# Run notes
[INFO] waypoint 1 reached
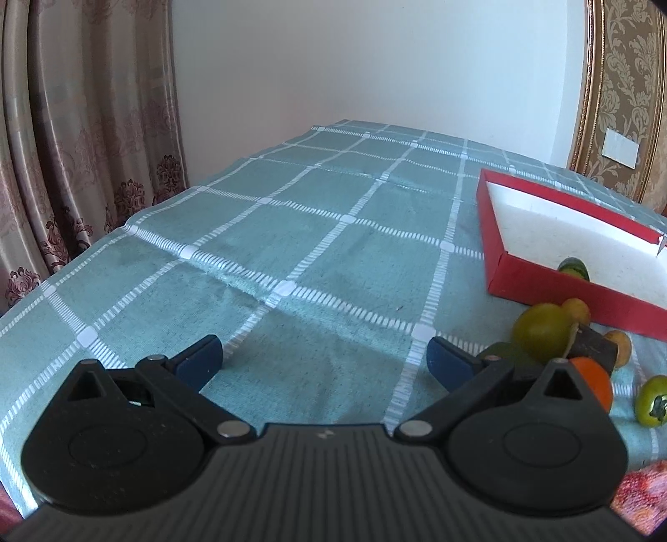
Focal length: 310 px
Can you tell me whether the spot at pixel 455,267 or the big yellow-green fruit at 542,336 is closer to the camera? the big yellow-green fruit at 542,336
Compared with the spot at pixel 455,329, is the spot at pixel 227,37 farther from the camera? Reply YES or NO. YES
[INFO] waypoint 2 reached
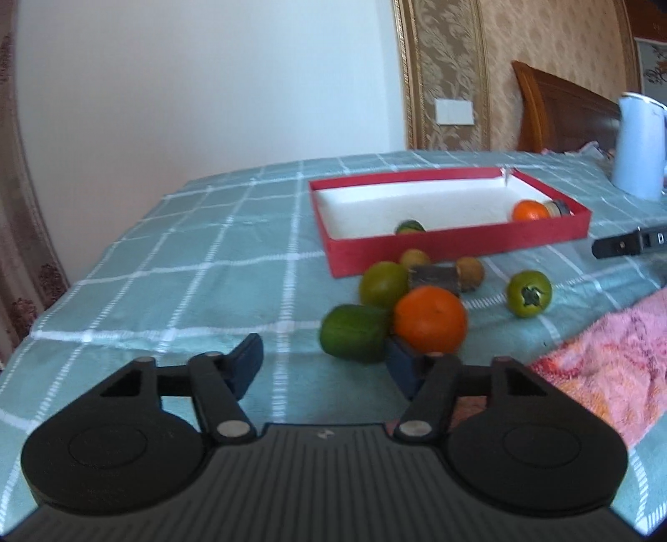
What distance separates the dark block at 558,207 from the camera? 27.6 cm
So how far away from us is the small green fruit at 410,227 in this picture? 26.1 cm
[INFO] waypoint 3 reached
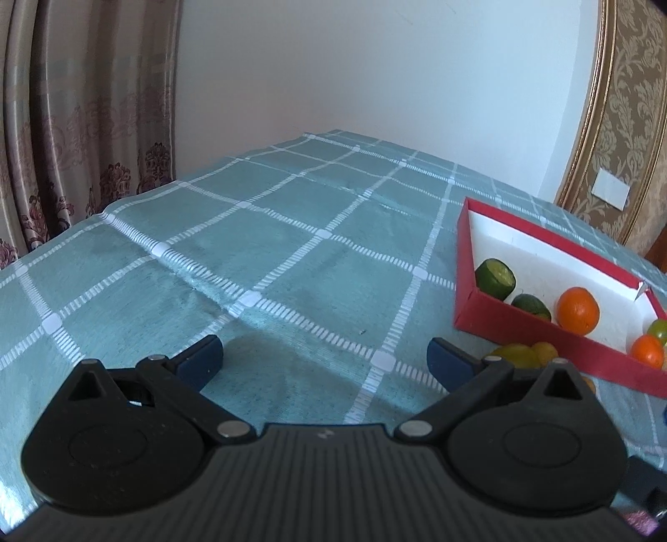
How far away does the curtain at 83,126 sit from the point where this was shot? 51.0 cm
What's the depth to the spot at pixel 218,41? 71.6 cm
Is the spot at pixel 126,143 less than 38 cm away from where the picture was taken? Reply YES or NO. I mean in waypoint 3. NO
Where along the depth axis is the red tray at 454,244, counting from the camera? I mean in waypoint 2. 24.9 cm
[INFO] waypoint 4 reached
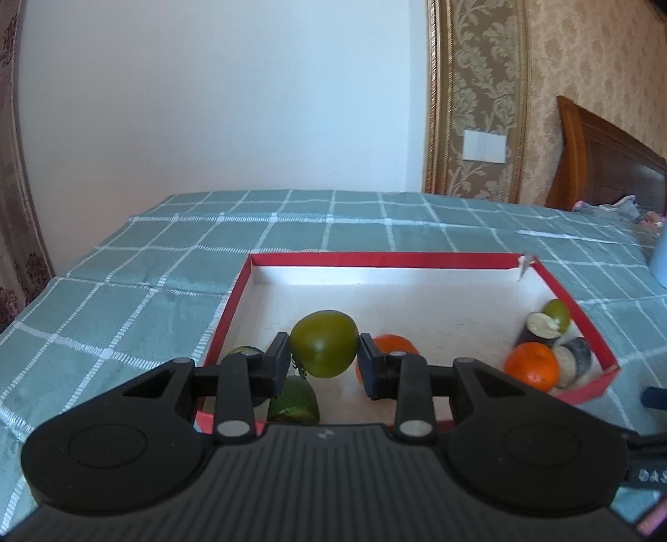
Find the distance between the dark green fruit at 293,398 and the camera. 16.8 cm
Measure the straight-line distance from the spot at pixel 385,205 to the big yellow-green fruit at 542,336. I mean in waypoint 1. 20.3 cm
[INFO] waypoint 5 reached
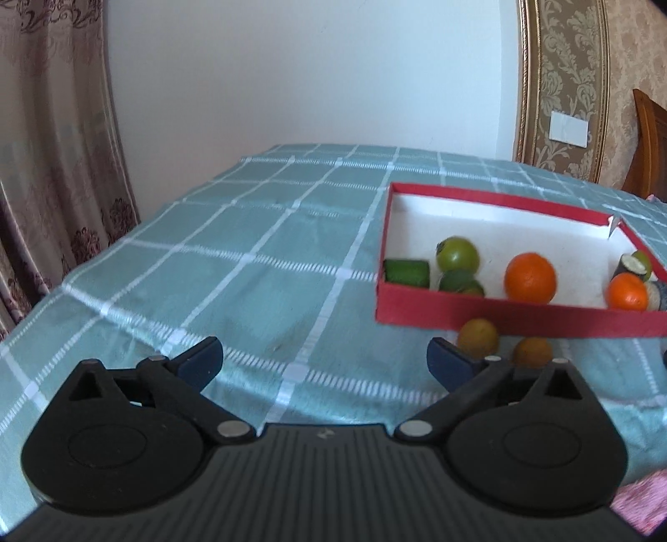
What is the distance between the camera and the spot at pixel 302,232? 31.9 cm
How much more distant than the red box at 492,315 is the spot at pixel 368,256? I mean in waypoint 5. 10.4 cm
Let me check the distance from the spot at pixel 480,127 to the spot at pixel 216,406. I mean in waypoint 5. 98.3 cm
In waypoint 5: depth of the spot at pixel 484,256 26.2 cm
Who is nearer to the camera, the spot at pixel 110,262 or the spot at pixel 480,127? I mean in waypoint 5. the spot at pixel 110,262
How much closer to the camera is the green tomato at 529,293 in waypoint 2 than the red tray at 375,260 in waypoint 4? 14.2 cm
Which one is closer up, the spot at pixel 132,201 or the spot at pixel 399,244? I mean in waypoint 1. the spot at pixel 399,244
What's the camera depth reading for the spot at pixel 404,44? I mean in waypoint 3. 66.8 cm
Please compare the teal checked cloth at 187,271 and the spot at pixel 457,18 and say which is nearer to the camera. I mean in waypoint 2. the teal checked cloth at 187,271
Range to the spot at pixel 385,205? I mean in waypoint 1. 30.3 cm
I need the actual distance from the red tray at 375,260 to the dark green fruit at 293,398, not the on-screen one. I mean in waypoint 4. 18.3 cm
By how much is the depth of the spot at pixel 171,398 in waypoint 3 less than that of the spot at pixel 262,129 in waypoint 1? 80.4 cm
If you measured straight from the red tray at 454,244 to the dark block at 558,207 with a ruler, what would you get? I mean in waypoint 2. 16.5 cm
